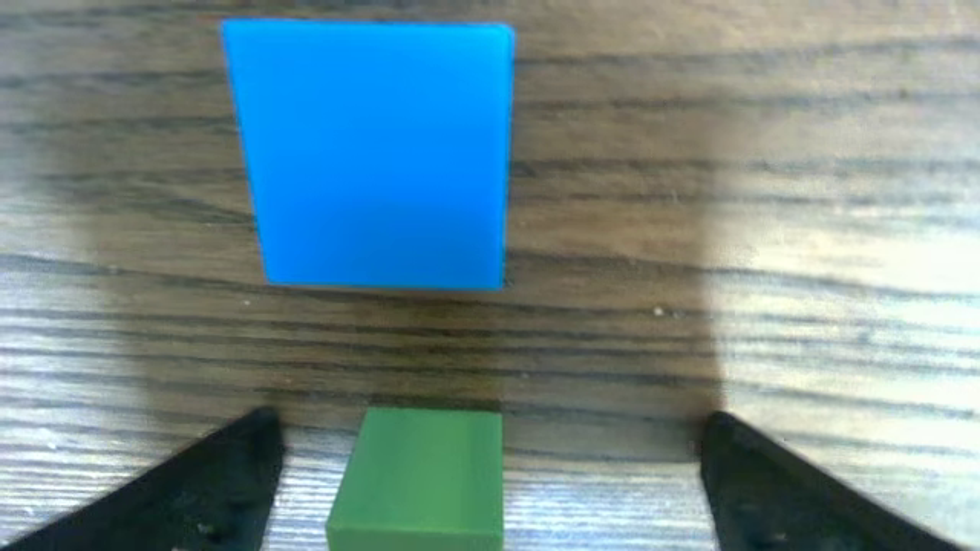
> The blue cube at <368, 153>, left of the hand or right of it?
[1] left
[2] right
[1] left
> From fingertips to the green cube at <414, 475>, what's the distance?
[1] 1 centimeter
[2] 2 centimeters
[2] 2 centimeters
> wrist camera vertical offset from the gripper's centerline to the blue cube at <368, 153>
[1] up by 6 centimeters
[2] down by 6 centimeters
[1] up by 6 centimeters
